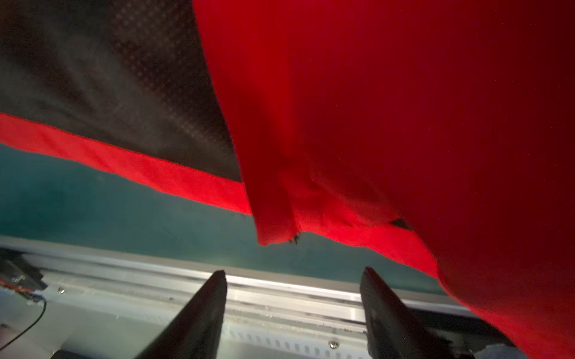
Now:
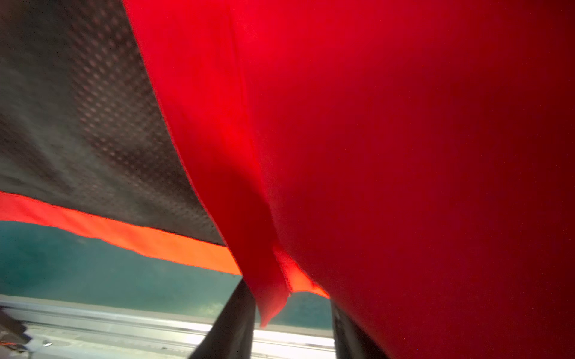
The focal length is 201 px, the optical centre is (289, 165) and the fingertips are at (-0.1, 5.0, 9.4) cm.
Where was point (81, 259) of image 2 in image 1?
[100, 200]
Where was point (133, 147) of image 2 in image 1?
[158, 58]
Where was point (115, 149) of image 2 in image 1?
[141, 59]
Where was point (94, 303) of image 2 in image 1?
[108, 248]
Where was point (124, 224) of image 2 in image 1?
[142, 156]
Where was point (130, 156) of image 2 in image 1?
[155, 68]
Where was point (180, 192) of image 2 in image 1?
[200, 113]
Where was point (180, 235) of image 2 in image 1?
[195, 169]
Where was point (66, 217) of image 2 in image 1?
[86, 149]
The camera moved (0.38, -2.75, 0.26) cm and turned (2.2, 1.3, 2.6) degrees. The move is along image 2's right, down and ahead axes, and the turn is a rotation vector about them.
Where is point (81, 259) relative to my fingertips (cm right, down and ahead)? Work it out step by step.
In image 1: (100, 200)
Lens distortion: small, but non-square pixels can throw off triangulation
Estimated depth ≈ 14.8 cm
Right of the camera ≈ -15.3 cm
Down from the camera ≈ 6.6 cm
Offset = (right, down, depth) - fingertips = (-15.3, 6.6, 14.8) - (-0.1, 5.0, 9.4) = (-15.2, 1.6, 5.4) cm
Between the fingers? no
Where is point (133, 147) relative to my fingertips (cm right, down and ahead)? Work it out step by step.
In image 1: (158, 58)
Lens distortion: small
Corrected for the turn = (158, 58) rotated by (-2.2, -1.3, -2.6) degrees = (149, 72)
Shift in y = 72 - 147 = -75 px
Pixels from centre = 72 - 165 = -93 px
Depth = (focal length * move down - pixels from centre * move ahead) / shift = (201 * (-2.75) - (-93) * 0.26) / (-75) = (-552.75 - (-24.18)) / (-75) = -528.57 / (-75) = 7.0 cm
Right of the camera = (x - centre x) * depth / focal length = (133 - 289) * 7.0 / 201 = -5.4 cm
Down from the camera = (y - centre y) * depth / focal length = (147 - 165) * 7.0 / 201 = -0.6 cm
Offset = (right, down, depth) - fingertips = (-5.4, -0.6, 7.0) - (-0.1, 5.0, 9.4) = (-5.3, -5.6, -2.4) cm
Between the fingers? no
